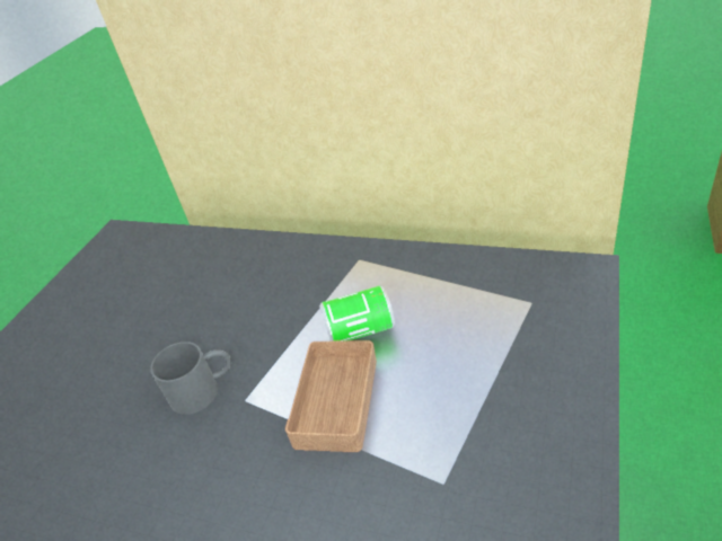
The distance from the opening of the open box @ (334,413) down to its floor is 0.037 m.
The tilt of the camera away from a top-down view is 50 deg.
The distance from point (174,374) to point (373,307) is 0.345 m.
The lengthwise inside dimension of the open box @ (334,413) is 0.169 m.
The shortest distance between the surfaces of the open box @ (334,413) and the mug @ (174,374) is 0.122 m.
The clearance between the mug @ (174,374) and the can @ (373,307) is 0.161 m.
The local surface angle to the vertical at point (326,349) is 0 deg.
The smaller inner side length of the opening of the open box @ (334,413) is 0.100 m.
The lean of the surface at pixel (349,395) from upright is 90 deg.
